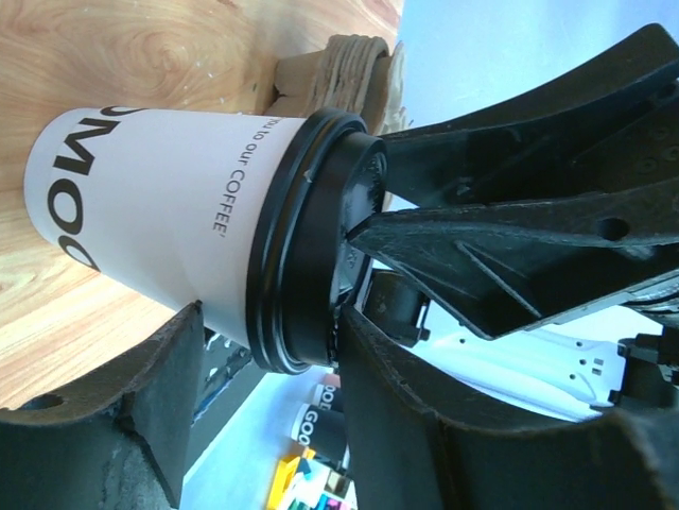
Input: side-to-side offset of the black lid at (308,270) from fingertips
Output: 1.1 cm to the right.
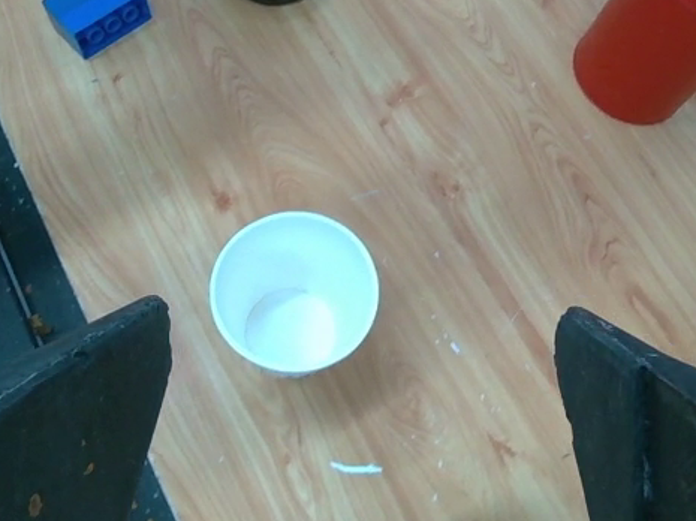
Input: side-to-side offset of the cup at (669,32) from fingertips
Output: 20.8 cm to the right.
